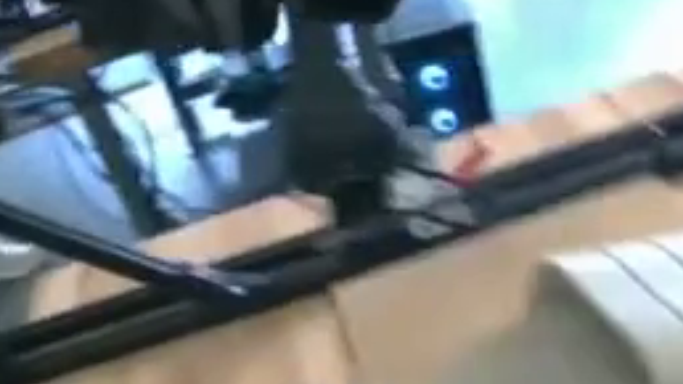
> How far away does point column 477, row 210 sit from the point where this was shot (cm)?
Maybe 75.9 centimeters.
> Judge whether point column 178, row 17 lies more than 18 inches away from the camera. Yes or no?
no
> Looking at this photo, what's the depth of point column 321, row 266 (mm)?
The depth is 739 millimeters.
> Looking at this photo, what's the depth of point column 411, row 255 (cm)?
73.7 centimeters from the camera.
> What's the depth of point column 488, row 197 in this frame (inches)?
Looks like 30.6 inches.
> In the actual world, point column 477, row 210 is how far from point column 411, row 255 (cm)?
Looks like 7.3 centimeters.
